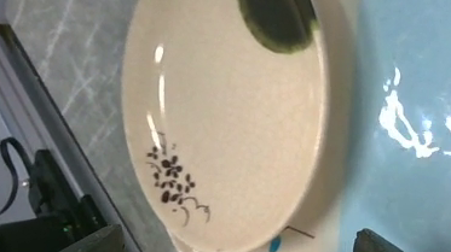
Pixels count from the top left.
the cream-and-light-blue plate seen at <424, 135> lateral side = right
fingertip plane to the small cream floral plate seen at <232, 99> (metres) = 0.10
